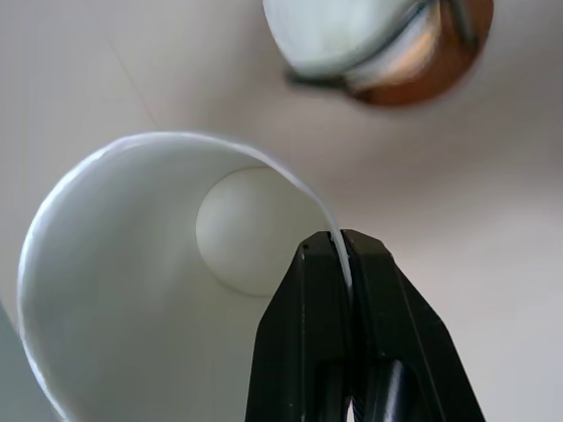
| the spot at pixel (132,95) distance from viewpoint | 37.1 centimetres |
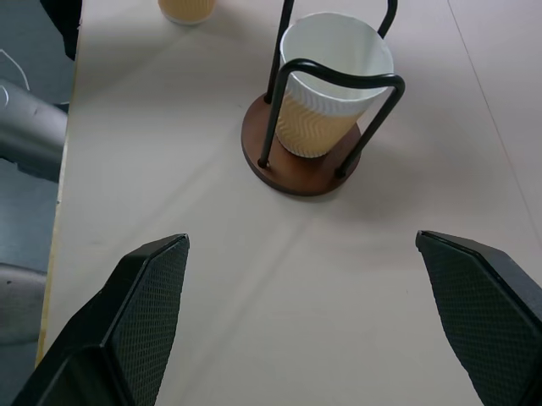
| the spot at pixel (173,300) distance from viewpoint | 8.9 centimetres |
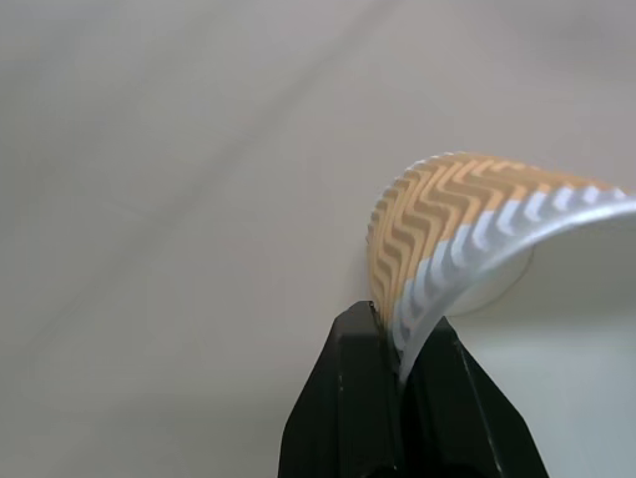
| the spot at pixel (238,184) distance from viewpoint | 18.6 centimetres |
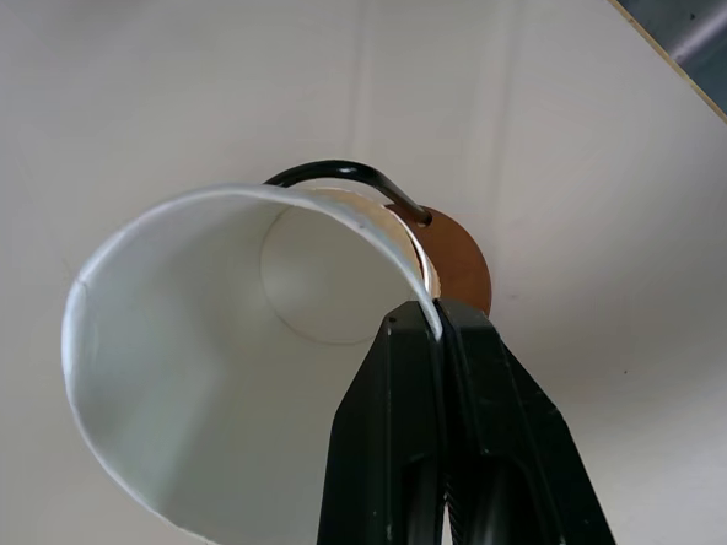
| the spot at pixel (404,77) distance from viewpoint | 29.7 centimetres |
